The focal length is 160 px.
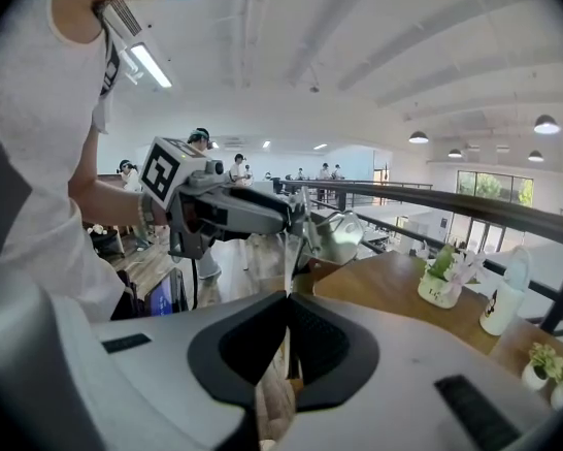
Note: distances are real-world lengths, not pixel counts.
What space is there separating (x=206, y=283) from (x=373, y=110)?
5.896 m

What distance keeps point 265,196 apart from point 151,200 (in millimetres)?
174

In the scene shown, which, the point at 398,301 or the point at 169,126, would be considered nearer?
the point at 398,301

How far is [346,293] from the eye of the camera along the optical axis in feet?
1.391

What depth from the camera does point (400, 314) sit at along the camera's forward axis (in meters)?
0.312

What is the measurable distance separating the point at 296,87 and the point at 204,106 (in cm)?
245.3

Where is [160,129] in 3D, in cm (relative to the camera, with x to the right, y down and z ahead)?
(-321.2, -243.7, 303.2)

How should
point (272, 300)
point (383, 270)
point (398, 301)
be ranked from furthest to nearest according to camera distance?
point (383, 270), point (398, 301), point (272, 300)

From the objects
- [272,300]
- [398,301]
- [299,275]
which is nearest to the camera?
[272,300]

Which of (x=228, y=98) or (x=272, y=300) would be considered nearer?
(x=272, y=300)

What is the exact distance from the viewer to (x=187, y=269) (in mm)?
1876

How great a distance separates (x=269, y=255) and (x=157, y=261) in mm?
1745

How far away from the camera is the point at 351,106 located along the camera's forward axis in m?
3.557

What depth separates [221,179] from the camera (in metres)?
0.211

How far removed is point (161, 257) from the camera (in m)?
2.148

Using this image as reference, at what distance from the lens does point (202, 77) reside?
7.983 feet

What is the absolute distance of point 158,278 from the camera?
64.37 inches

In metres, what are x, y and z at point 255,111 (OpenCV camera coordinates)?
(-0.711, -2.937, 3.417)

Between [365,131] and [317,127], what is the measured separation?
1609 mm

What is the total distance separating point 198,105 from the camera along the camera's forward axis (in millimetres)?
2997

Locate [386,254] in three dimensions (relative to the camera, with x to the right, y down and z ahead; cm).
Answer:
(46.9, 13.7, 61.4)

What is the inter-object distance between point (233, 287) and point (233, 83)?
433.0cm

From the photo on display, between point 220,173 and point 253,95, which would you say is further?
point 253,95
